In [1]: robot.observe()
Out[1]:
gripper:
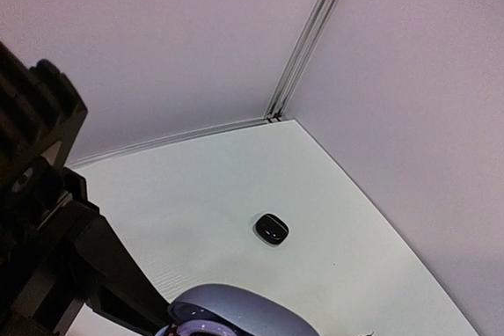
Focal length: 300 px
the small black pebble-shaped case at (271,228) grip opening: 0.054 meters
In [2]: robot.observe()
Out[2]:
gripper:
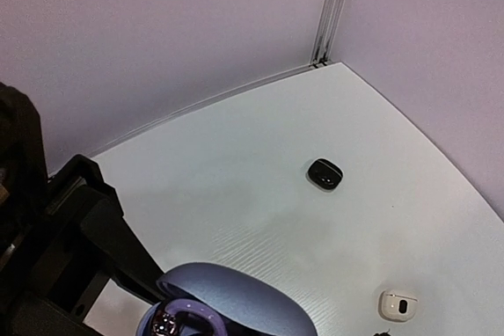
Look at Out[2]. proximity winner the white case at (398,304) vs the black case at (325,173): the white case
